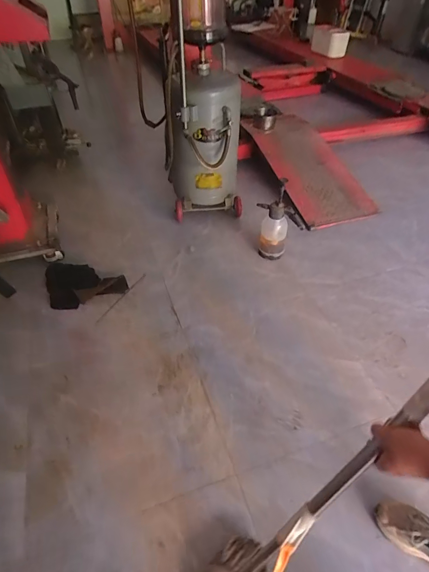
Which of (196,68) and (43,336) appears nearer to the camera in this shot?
(43,336)

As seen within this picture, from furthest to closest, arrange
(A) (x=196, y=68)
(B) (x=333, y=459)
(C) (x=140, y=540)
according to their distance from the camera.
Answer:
(A) (x=196, y=68), (B) (x=333, y=459), (C) (x=140, y=540)

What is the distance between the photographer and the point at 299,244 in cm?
173.9

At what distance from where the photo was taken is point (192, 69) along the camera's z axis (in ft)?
5.34

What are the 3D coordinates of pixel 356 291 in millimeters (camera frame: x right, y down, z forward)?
(613, 24, 1505)

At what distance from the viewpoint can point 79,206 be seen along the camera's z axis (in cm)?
176.1

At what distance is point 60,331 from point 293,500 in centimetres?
99.0

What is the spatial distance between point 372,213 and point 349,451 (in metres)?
1.33

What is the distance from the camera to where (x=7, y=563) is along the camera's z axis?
0.86 m

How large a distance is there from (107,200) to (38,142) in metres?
0.66

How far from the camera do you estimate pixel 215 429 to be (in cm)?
111.5

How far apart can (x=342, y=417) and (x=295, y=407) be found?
0.497 feet

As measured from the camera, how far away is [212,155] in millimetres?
1716

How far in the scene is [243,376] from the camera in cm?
125.2

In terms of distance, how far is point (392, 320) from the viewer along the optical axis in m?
1.42

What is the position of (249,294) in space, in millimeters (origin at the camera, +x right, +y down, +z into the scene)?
(154, 39, 1517)

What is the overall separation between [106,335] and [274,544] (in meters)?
0.93

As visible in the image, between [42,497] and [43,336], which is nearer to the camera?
[42,497]

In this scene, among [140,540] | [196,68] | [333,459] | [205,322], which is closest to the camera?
[140,540]

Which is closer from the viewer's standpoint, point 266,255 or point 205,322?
point 205,322

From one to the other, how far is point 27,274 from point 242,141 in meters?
1.44

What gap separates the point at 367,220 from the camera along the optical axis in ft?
6.18

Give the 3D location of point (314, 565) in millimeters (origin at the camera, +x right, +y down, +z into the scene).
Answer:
(248, 696, 868)
